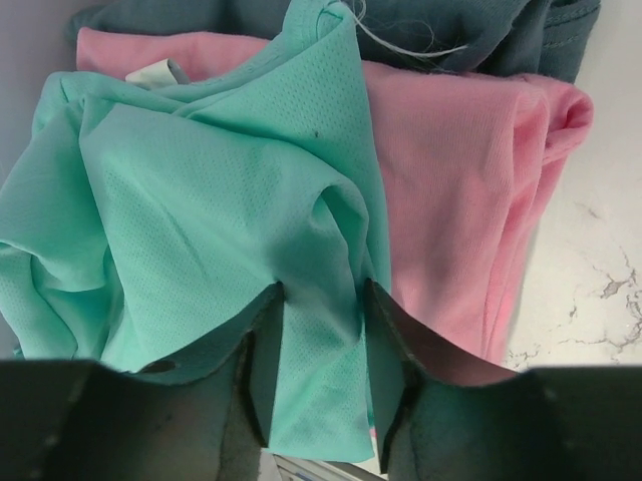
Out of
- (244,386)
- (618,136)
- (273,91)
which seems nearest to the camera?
(244,386)

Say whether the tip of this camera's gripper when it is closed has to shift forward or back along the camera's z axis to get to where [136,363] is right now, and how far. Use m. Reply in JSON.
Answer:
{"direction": "forward", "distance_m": 0.043}

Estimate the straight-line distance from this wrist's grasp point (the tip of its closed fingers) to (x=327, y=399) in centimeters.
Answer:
5.0

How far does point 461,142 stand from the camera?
11.2 centimetres

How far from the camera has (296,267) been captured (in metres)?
0.130

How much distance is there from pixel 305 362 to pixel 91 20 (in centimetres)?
20.1

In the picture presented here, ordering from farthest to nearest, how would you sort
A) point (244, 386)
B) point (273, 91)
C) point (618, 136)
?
point (618, 136) → point (273, 91) → point (244, 386)

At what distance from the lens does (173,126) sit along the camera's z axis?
139mm

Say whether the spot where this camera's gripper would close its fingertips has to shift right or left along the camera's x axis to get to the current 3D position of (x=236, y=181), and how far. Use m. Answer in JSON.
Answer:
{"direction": "left", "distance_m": 0.028}

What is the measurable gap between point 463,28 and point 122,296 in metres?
0.191

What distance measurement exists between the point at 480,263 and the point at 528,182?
3.1cm

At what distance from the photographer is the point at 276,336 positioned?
12.4cm

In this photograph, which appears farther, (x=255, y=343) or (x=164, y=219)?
(x=164, y=219)

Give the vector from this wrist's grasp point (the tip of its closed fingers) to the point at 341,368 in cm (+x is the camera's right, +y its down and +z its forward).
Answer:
(0.8, 3.2, 0.7)

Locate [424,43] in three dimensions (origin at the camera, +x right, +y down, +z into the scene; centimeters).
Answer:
(2.9, -5.9, 11.6)

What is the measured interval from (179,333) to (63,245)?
5.8 cm

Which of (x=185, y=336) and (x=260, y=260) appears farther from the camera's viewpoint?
(x=185, y=336)

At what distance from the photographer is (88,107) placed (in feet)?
0.533

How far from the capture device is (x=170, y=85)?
6.52 inches

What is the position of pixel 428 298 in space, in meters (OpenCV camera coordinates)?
(0.039, 0.021, 0.149)

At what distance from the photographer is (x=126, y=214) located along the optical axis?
15.2cm

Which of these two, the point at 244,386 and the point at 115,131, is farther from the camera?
the point at 115,131

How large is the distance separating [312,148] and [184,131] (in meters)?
0.048

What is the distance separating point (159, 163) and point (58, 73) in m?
0.094

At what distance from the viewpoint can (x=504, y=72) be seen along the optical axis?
0.128 metres

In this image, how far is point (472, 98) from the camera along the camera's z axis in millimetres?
104

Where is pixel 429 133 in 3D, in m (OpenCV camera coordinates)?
(0.030, -0.032, 0.114)
